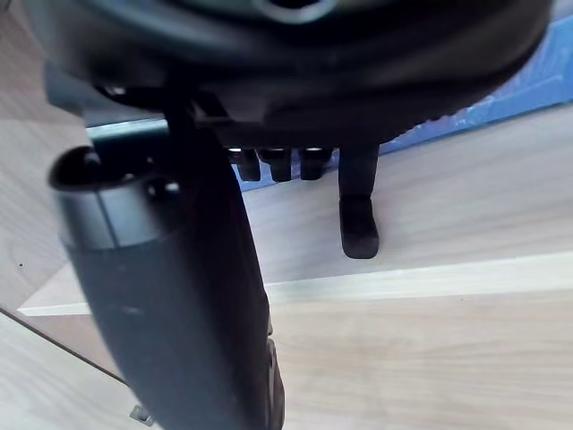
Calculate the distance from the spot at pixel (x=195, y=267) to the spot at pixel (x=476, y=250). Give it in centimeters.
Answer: 13.3 cm
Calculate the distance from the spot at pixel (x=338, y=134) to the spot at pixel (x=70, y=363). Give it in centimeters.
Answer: 62.4 cm
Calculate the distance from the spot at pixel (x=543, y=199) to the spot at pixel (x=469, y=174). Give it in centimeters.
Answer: 4.8 cm
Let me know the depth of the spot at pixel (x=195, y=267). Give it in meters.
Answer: 0.061 m
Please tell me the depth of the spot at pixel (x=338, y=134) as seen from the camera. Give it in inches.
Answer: 2.8 in
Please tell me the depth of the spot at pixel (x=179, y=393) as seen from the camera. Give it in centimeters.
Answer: 7.0 cm
